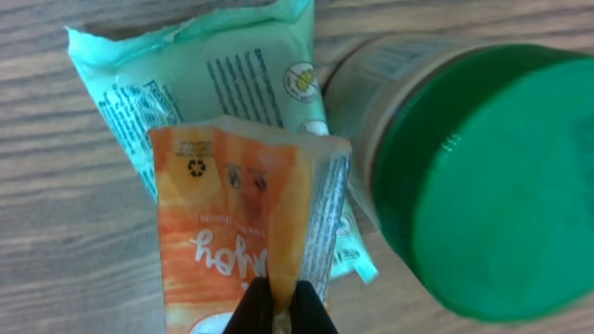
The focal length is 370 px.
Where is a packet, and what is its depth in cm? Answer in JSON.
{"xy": [222, 65], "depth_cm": 11.4}
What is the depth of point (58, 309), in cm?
16.6
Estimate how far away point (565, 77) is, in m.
0.073
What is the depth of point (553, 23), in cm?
15.6
